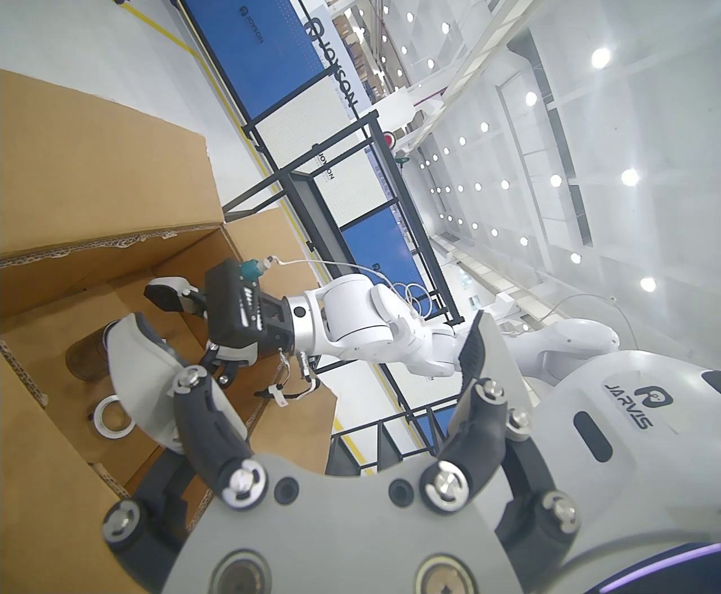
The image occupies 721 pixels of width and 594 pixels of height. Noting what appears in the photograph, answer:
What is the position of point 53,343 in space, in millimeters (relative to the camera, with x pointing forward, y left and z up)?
(270, 315, -45)

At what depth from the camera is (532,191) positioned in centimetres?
486.9

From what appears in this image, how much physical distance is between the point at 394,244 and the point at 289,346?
290.1cm

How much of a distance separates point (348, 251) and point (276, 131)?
86.67 inches

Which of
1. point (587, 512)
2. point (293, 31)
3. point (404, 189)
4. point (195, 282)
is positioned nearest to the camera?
point (587, 512)

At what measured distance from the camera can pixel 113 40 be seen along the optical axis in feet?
4.689

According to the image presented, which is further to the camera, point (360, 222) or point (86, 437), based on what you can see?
point (360, 222)

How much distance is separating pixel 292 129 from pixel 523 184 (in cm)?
452.2

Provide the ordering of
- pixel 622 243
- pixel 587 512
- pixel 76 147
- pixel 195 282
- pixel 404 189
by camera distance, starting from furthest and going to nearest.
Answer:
1. pixel 622 243
2. pixel 404 189
3. pixel 195 282
4. pixel 587 512
5. pixel 76 147

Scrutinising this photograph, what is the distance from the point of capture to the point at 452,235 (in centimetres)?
684.3

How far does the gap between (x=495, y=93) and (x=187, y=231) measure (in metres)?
6.236

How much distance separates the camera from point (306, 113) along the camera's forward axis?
2650mm

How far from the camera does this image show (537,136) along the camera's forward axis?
428.6cm

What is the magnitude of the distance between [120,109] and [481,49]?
5600mm

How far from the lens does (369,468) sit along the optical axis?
6.832 feet

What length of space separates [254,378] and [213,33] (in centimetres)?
362.6

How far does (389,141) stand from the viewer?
0.899 metres

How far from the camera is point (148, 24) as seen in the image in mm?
1845

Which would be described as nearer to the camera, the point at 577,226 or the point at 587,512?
the point at 587,512

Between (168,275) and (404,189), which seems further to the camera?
(404,189)

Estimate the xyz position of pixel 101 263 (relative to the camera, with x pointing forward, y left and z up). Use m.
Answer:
(0.259, 0.244, 0.038)

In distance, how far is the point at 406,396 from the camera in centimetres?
348.1

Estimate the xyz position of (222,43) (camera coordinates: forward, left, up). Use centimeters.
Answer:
(247.2, 120.7, 254.8)
